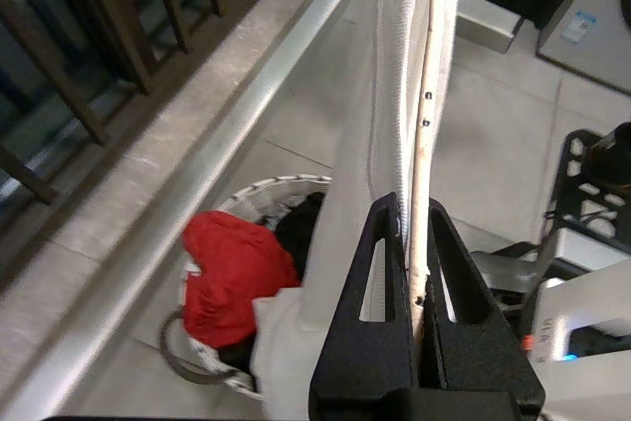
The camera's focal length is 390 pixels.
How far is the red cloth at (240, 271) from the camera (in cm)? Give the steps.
Real size ≈ 19.1 cm
Edges: (240, 219), (241, 340)
Apparent size = sqrt((241 - 240)^2 + (340 - 219)^2) = 121 px
Distance from the camera = focal length * real size / apparent size = 390 * 19.1 / 121 = 61.6 cm
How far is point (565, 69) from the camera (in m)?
1.565
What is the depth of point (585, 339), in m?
0.567
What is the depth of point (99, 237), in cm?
69.0
